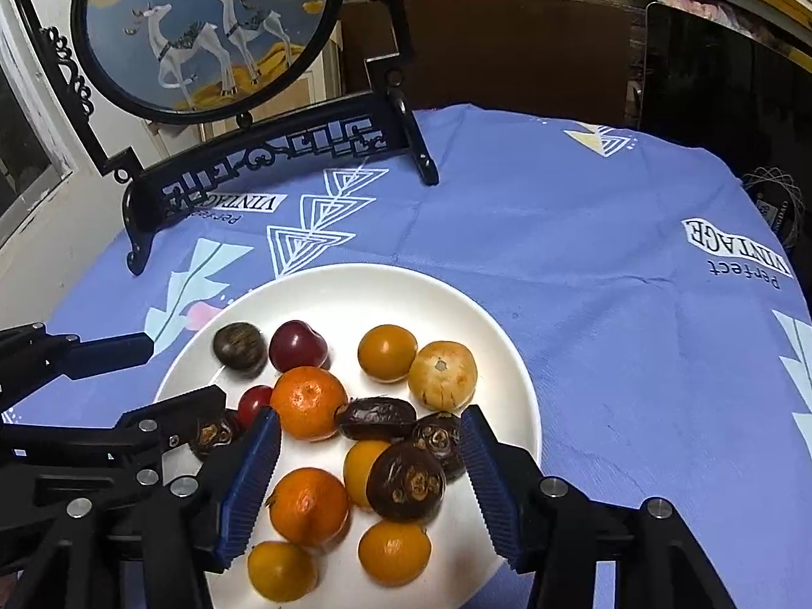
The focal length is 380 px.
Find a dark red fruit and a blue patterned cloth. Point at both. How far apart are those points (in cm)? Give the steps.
Dark red fruit: at (295, 345), depth ≈ 24.0 cm
Blue patterned cloth: at (645, 295), depth ≈ 24.7 cm
Offset across the image ≈ 27.1 cm
Depth offset = 24.7 − 24.0 = 0.7 cm
Straight-line distance = √(offset across the image² + depth offset²) = √(27.1² + 0.7²) = 27.1 cm
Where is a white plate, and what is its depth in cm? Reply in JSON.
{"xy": [346, 298], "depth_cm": 28.6}
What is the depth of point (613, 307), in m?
0.251
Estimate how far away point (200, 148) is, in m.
0.391
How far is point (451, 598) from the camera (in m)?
0.144
